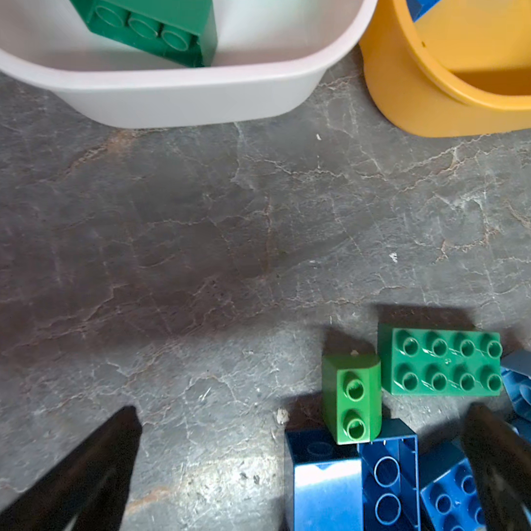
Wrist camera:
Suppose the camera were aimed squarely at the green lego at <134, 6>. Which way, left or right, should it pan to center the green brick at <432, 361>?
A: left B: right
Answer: B
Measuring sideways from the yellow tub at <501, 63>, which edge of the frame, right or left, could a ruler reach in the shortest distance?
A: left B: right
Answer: B
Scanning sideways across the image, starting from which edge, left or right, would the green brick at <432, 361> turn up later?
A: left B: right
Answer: A
